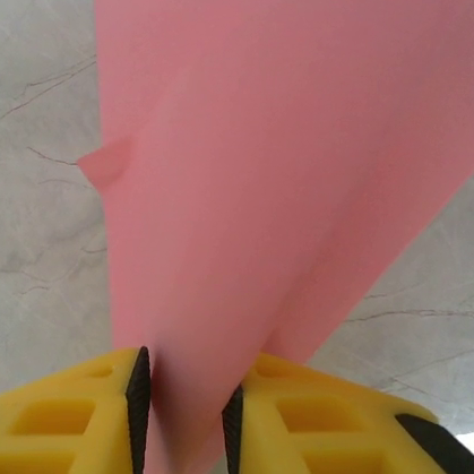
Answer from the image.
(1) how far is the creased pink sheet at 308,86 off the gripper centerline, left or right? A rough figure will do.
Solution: Right 3 cm
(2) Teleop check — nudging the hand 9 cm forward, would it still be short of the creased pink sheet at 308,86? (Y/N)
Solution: N
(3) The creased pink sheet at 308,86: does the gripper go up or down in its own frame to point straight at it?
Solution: Up
